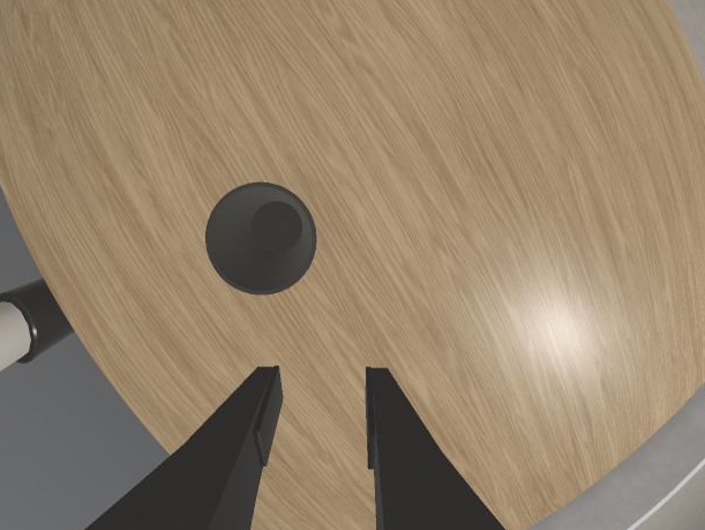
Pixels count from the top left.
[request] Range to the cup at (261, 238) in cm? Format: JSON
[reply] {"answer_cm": 33.9}
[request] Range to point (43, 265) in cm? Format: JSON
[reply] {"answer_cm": 32.6}
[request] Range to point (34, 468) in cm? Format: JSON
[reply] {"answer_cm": 35.5}
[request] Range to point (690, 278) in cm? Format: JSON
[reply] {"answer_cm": 40.0}
